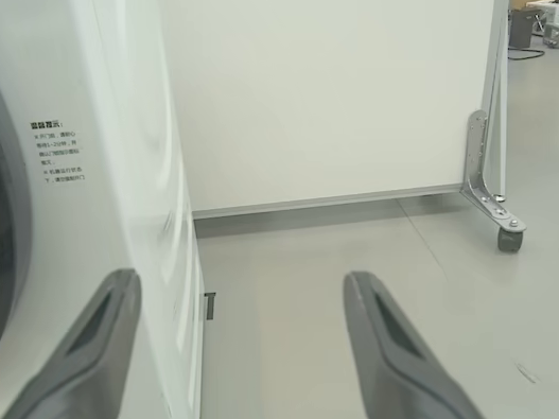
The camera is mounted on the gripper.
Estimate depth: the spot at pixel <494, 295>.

Roughly 888 millimeters.

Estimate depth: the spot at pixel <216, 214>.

Roughly 1061 millimeters.

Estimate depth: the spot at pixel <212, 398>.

Roughly 704 millimeters.

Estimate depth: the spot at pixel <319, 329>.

Roughly 826 millimeters.

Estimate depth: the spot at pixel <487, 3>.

Roughly 952 millimeters.

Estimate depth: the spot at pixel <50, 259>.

Roughly 372 millimeters.

